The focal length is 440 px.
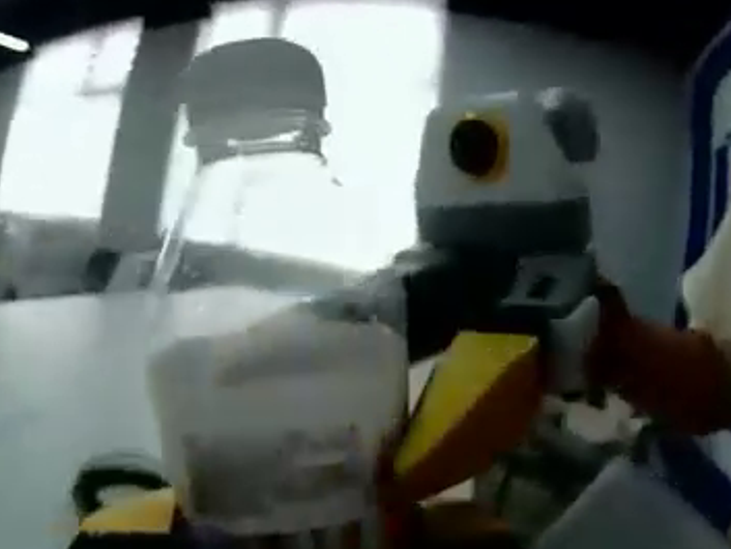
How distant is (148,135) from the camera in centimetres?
277.6

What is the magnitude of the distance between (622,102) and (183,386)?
2.827 meters

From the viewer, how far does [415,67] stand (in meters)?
2.413

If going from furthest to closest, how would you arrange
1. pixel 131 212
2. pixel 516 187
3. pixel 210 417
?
pixel 131 212 > pixel 516 187 > pixel 210 417

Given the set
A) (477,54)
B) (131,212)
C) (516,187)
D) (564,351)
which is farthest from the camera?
(131,212)

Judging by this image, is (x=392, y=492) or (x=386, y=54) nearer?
(x=392, y=492)

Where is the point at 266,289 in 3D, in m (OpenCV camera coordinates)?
(-0.018, 0.002, 0.077)

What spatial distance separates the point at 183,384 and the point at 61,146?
4.071m

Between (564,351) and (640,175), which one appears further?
(640,175)

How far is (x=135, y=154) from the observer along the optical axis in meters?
2.794

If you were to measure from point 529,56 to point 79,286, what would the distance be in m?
2.981

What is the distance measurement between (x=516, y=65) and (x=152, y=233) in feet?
8.506

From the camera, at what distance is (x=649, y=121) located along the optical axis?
212.7cm

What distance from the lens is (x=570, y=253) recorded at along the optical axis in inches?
6.43

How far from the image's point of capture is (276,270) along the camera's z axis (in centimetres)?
7.9

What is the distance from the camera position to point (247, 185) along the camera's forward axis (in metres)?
0.086

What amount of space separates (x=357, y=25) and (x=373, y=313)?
285.9 centimetres

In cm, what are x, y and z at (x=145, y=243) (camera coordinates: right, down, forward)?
(-150.3, -23.7, 277.5)

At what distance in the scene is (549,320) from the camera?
11.6 cm

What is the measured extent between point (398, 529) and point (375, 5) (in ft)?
9.697

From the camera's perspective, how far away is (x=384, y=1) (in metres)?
2.435

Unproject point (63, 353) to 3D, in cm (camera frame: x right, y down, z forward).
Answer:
(-57.1, 14.4, 68.6)

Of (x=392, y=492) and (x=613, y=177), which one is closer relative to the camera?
(x=392, y=492)
